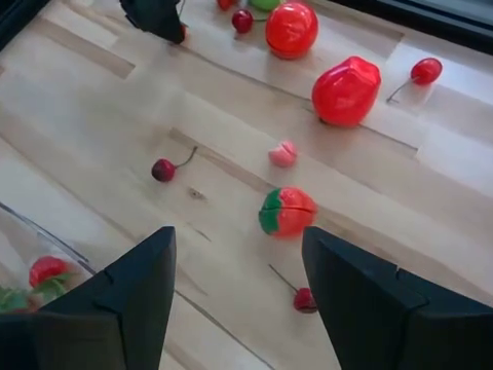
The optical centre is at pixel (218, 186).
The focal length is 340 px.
Using camera axes x forward, y left, z up, what displacement in inches would take the gripper's fingertips to the small red cherry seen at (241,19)?
(10.8, -0.8, 8.2)
